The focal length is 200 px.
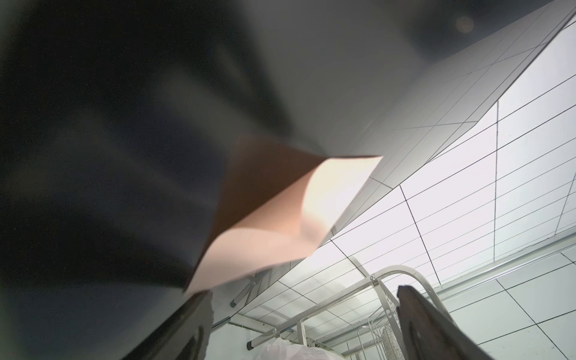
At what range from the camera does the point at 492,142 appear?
0.321m

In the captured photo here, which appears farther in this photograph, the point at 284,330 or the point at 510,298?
the point at 510,298

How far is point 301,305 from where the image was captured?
539mm

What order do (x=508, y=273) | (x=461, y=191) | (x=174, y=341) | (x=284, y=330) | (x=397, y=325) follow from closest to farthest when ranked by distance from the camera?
(x=174, y=341) → (x=397, y=325) → (x=461, y=191) → (x=284, y=330) → (x=508, y=273)

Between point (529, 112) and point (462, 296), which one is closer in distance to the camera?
point (529, 112)

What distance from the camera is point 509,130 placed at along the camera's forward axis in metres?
0.313

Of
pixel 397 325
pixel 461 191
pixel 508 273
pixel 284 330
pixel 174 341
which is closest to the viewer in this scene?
pixel 174 341

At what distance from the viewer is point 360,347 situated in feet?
2.038

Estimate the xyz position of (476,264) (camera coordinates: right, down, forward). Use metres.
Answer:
(0.518, 0.225, 0.572)

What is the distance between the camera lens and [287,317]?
565mm

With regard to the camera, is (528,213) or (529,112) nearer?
(529,112)

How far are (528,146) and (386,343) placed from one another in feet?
1.348

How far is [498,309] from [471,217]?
329mm

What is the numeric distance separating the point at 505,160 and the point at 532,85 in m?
0.124

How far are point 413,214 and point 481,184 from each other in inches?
5.15

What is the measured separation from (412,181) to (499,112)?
0.470 feet

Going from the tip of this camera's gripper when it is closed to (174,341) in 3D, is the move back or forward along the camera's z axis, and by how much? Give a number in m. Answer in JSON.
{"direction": "back", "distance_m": 0.035}

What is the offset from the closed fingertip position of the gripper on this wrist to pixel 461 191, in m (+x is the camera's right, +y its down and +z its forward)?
(0.314, -0.031, 0.283)

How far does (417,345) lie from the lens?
0.274ft

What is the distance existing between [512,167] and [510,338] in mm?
448

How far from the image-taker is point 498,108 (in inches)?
11.25

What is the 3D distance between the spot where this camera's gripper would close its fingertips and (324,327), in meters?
0.713

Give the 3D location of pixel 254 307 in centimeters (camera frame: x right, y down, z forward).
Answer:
(-9.8, 29.5, 49.9)

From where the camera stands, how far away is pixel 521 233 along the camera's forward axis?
0.512 metres

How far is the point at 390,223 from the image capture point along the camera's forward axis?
0.400 metres

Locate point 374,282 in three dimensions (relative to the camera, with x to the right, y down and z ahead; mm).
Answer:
(155, 185, 390)

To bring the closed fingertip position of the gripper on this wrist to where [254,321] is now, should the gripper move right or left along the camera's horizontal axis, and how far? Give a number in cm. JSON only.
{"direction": "left", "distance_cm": 10.2}
